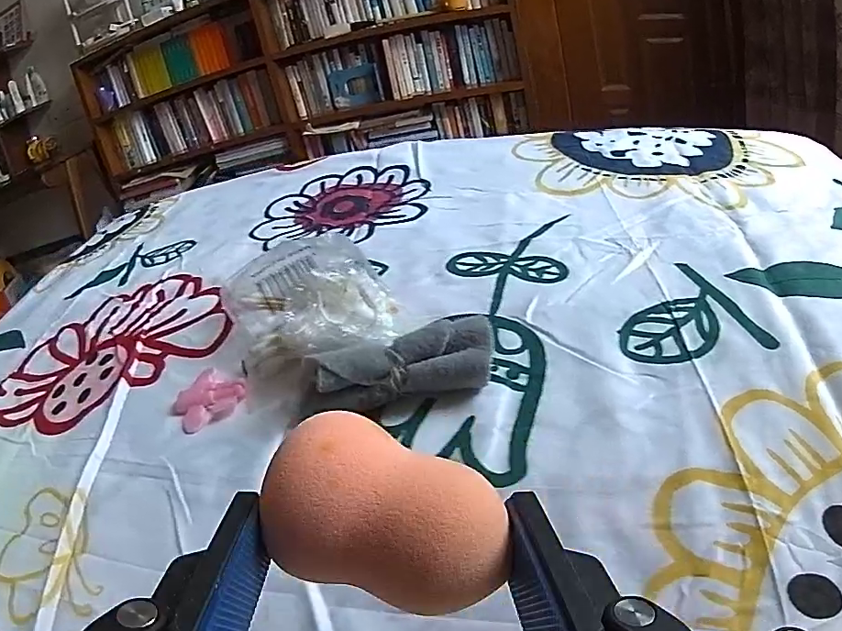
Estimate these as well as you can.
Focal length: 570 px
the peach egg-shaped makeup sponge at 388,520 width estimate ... 1.2 in
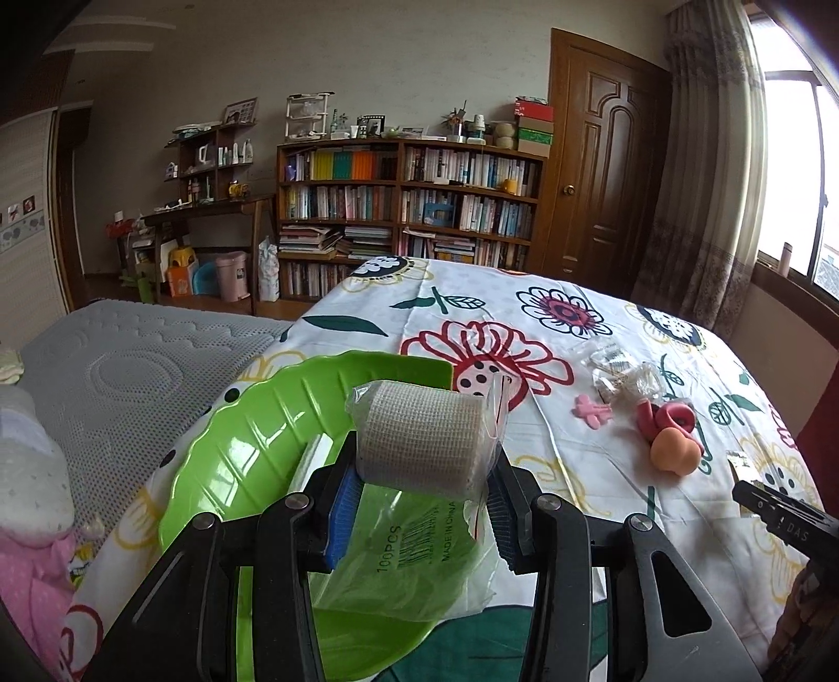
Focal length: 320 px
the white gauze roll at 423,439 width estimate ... 1.7 in
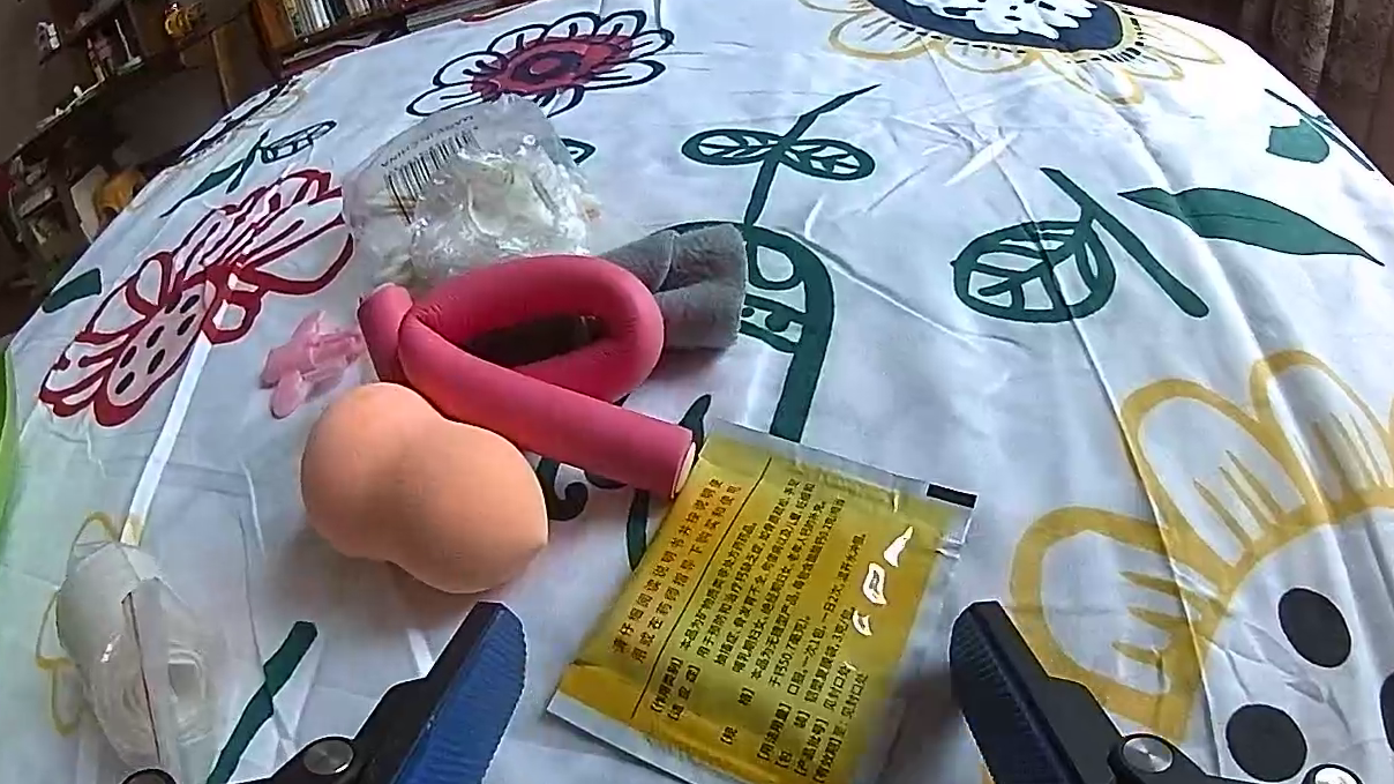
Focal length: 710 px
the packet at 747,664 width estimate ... 2.2 in
